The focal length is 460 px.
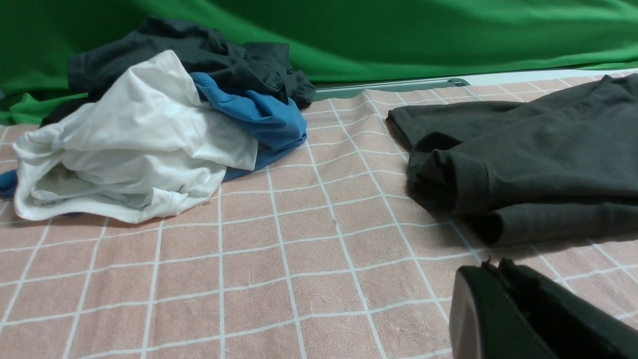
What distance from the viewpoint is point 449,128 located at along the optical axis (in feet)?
1.624

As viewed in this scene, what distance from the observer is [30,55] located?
59.4cm

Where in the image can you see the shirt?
[541, 154]

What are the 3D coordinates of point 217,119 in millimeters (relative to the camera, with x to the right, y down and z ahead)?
(-97, -57, 439)

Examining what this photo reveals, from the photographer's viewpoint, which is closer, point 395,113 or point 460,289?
point 460,289

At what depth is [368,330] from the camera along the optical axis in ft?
0.963

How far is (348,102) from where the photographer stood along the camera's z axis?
0.597 m

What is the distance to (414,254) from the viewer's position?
0.352 m

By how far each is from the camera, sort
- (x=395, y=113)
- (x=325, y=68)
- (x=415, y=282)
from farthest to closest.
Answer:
1. (x=325, y=68)
2. (x=395, y=113)
3. (x=415, y=282)

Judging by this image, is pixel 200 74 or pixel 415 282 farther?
pixel 200 74

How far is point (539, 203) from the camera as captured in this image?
0.345 metres

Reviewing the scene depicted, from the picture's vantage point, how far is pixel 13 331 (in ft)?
0.977

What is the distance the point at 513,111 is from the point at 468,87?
125 mm

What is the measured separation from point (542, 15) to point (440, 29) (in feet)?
0.491

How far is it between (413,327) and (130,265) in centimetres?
21.2

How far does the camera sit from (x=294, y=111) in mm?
484

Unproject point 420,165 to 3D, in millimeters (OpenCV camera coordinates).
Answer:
(94, -13, 427)

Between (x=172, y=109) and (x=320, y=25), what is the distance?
0.923ft
